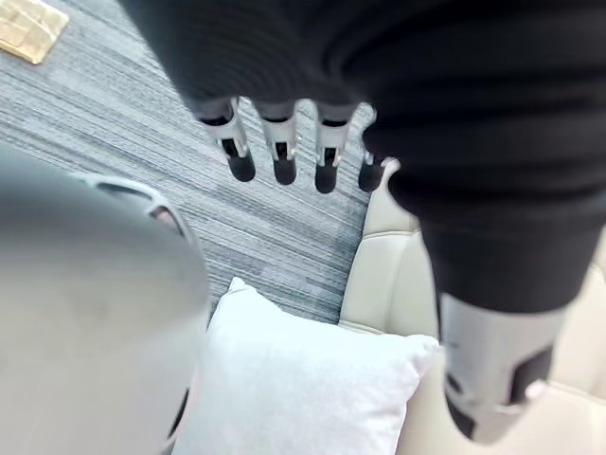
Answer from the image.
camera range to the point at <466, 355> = 80 mm.
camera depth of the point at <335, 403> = 328 mm.
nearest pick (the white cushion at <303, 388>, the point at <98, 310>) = The point at <98, 310>.
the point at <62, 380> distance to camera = 150 mm.
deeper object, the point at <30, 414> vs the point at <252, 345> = The point at <252, 345>.
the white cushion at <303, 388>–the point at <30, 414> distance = 273 mm.
